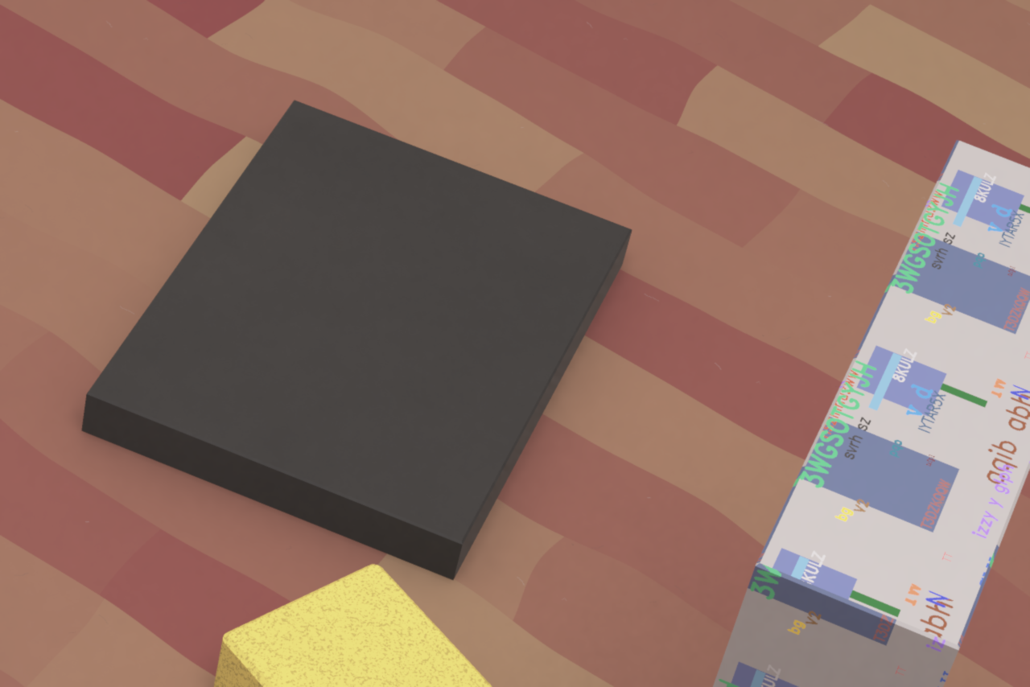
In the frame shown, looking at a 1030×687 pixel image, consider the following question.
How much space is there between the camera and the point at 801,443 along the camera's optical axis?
4.185 ft

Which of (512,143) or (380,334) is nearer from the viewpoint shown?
(380,334)

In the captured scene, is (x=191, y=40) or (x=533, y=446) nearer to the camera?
(x=533, y=446)

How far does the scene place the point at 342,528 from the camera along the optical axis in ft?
3.908

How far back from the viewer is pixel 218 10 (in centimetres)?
140.3

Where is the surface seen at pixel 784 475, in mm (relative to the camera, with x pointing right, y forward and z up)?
(105, 1261, -51)

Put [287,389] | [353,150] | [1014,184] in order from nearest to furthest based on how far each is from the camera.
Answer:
[1014,184] < [287,389] < [353,150]

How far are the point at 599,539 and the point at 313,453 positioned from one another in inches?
4.48

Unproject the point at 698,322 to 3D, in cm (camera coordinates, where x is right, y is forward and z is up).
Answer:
(7.5, 131.6, 0.8)

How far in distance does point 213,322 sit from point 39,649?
0.163 metres

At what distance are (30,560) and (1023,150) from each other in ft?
1.687

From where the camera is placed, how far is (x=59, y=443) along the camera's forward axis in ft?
3.943

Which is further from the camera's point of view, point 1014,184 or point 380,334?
point 380,334

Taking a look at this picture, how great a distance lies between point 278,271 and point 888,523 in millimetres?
472

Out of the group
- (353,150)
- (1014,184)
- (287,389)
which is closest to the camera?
(1014,184)

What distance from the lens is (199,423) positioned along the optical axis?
1193 mm

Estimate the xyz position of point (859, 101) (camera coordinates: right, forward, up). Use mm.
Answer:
(153, 1441, 108)

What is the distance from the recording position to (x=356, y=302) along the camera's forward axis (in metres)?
1.255

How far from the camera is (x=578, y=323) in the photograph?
1.270 m

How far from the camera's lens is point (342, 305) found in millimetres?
1253

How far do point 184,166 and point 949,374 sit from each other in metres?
0.521

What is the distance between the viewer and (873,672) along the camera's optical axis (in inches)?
32.37

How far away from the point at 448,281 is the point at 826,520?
0.462 m
